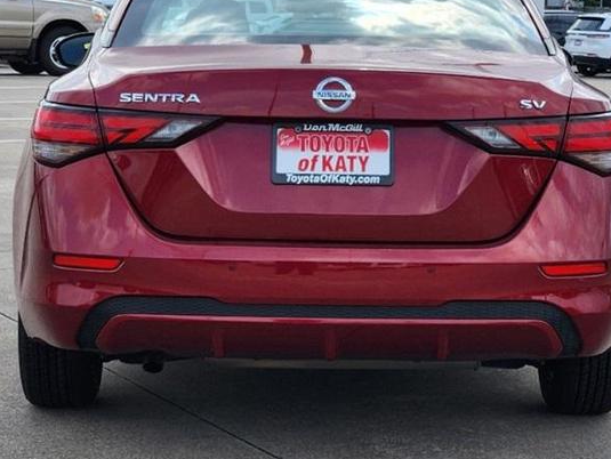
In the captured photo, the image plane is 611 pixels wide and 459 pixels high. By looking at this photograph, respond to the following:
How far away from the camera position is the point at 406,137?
4709 millimetres

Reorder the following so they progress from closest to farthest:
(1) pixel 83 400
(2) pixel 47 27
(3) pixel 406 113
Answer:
(3) pixel 406 113 → (1) pixel 83 400 → (2) pixel 47 27

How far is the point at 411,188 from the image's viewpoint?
15.4 feet

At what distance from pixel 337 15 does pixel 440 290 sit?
1227mm

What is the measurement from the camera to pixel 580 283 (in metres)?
4.83

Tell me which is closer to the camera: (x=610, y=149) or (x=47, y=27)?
(x=610, y=149)

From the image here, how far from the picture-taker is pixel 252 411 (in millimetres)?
5628

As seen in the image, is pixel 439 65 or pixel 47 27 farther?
pixel 47 27

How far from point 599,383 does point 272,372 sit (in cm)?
137

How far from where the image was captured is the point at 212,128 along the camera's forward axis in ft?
15.5

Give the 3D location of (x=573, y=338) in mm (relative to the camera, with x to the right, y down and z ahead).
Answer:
(804, 326, 4872)

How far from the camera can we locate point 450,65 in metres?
4.91

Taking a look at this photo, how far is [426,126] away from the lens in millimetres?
4724

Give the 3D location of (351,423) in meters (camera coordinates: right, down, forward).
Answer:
(0.15, 0.65, 5.51)

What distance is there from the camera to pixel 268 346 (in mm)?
4769

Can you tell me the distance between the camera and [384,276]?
4665 mm

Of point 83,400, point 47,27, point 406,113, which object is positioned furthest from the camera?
point 47,27

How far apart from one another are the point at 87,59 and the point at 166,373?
4.58 feet

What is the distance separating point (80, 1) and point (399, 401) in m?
20.6

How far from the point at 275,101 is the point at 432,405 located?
1.57 metres

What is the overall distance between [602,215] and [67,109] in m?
1.64

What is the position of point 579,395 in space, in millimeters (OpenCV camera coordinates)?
(929, 563, 5519)
